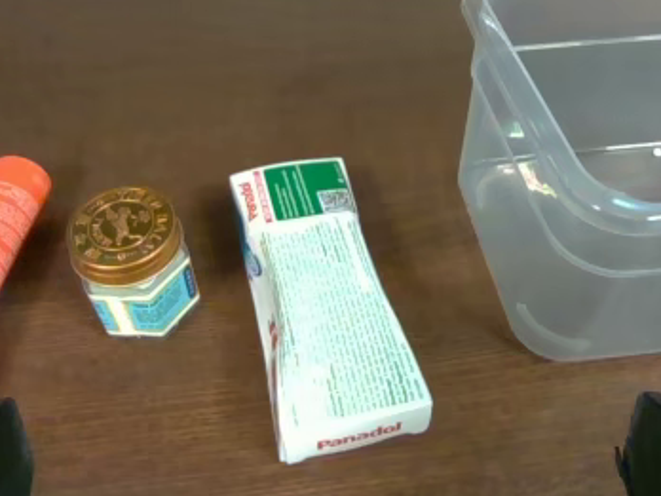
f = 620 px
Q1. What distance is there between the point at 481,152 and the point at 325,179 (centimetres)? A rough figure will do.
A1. My estimate is 7 cm.

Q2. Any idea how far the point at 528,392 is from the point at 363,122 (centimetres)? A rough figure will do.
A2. Close to 17 cm.

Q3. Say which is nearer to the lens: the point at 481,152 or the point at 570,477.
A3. The point at 570,477 is nearer the lens.

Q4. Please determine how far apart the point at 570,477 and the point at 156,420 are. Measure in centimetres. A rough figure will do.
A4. It comes to 15 cm.

